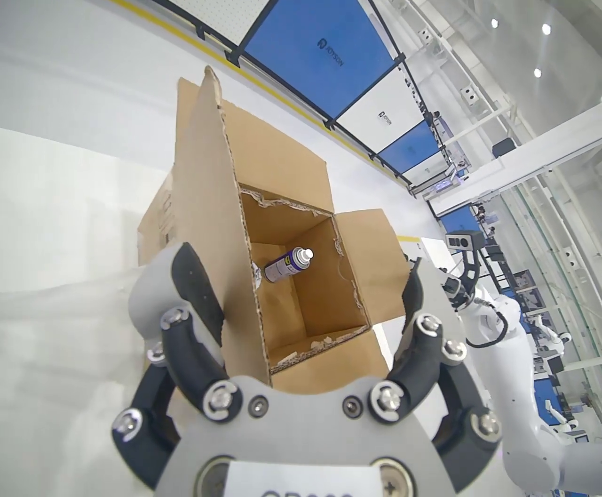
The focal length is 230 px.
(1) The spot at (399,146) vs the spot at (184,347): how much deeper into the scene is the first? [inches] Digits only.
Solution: 139.7
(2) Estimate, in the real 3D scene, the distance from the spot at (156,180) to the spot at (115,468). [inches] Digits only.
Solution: 16.1
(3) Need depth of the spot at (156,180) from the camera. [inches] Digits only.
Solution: 15.4
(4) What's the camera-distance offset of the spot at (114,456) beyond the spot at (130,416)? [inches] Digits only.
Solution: 6.5
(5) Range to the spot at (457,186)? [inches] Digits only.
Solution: 199.5
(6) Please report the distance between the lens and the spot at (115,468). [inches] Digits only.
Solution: 8.8
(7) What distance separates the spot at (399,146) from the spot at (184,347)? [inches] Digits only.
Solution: 167.2
